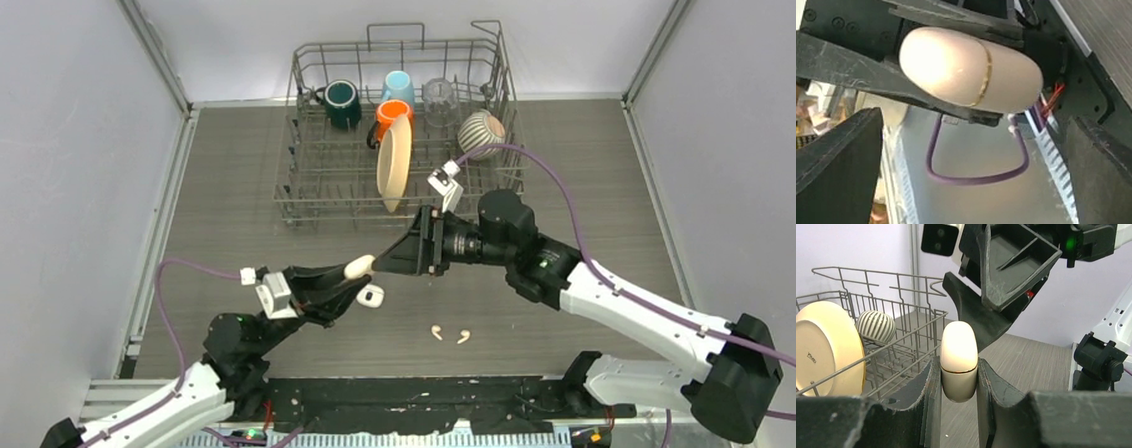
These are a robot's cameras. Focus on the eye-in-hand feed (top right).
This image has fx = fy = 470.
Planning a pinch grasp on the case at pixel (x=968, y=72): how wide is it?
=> Around 0.9 inches
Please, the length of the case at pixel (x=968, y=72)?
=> Around 2.0 inches
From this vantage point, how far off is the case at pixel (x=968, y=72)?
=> Around 5.9 inches
